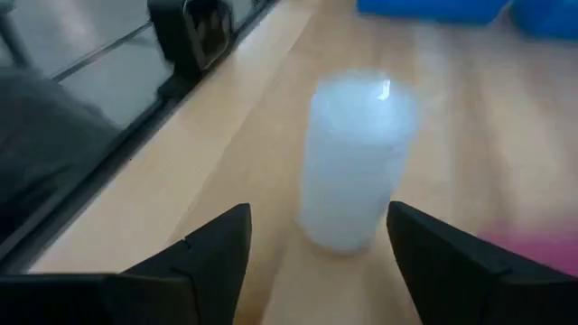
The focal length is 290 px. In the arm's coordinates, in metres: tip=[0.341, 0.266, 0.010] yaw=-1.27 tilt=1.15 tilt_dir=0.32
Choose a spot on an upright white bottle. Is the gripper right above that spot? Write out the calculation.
Upright white bottle: at (355, 162)
Where the gripper would land: (318, 214)
Offset right in the picture ~ 0.009 m
Offset up in the picture ~ -0.009 m (measured in the arm's xy plane; from this camera angle, the point appears above the landing spot)
Picture right, in the arm's axes = (cos(yaw), sin(yaw)) = (cos(-1.27), sin(-1.27)) = (0.296, -0.955)
Picture up, in the arm's axes = (-sin(yaw), cos(yaw)) = (0.955, 0.296)
Move = offset right * picture right + offset up * picture up = 0.009 * (0.296, -0.955) + (-0.009) * (0.955, 0.296) = (-0.006, -0.011) m
Goal = tip + move = (0.341, 0.266) + (-0.006, -0.011) = (0.335, 0.255) m
Distance to move = sqrt((-0.006)**2 + (-0.011)**2) = 0.013 m
Lined up (within 0.02 m)? 0.013 < 0.02, so yes
